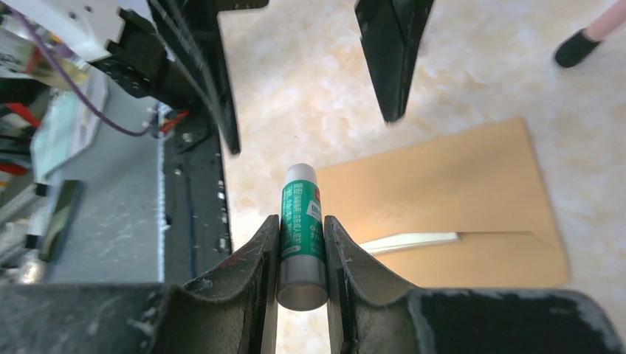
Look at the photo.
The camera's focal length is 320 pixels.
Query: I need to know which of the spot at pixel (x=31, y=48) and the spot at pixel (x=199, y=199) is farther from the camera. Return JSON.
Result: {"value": "spot at pixel (x=31, y=48)"}
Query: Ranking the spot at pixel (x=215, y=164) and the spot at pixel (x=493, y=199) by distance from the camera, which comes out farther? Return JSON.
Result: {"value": "spot at pixel (x=215, y=164)"}
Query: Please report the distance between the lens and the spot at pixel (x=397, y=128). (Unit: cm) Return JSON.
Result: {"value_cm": 31}
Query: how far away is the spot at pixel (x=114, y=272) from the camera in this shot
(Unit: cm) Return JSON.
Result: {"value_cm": 49}
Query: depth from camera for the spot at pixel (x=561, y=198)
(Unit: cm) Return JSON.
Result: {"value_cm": 23}
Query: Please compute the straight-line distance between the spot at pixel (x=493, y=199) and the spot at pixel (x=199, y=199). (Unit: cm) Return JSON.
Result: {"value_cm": 35}
